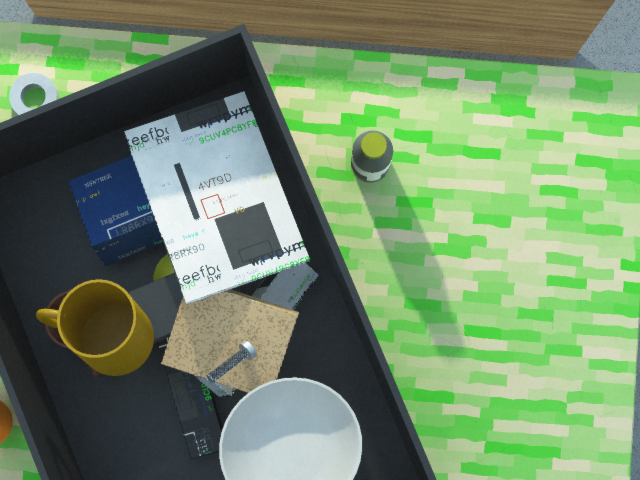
distance camera the spot at [54, 398]
Round it. Reply in plain English. Estimated at 6 feet.
How far away from the viewer does the bolt @ [233, 361] sit? Round it. Reply in plain English. That's 6 feet.
The mug @ [103, 327] is how far from the camera? Round it. Reply in plain English. 6 feet.
Give me the range from the camera to the spot at [368, 418]. Round it. Reply in plain English. It's about 6 feet away.
Guess how far the spot at [311, 164] is from the lens. Round it. Reply in plain English. Looks like 6 feet.
depth from camera for the spot at [162, 190]
Round it. Reply in plain English. 6 feet.
depth of the box @ [222, 334]
Round it. Reply in plain English. About 6 feet from the camera.
Order the spot at [391, 27] and the spot at [423, 250] by distance to the camera: which is closest? Reply in plain English. The spot at [423, 250] is closest.
